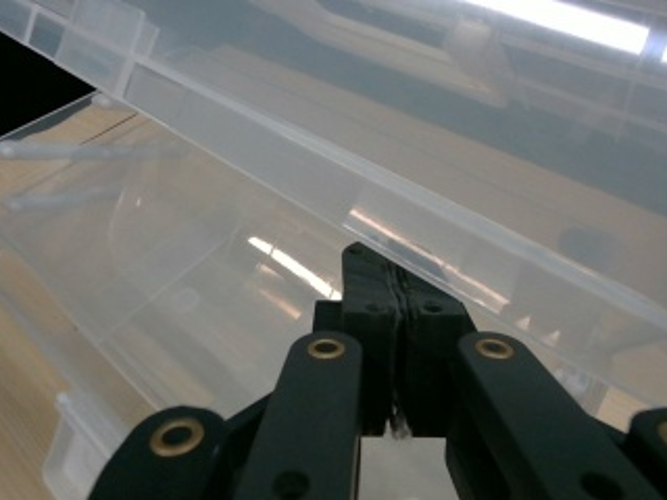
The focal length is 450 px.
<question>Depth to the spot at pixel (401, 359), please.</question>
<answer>0.085 meters</answer>
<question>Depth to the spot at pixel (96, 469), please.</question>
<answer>0.216 meters</answer>
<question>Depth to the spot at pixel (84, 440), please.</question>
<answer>0.214 meters</answer>
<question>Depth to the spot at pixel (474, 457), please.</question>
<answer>0.072 meters</answer>
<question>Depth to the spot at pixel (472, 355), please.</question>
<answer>0.073 meters</answer>
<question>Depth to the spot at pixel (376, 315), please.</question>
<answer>0.082 meters</answer>
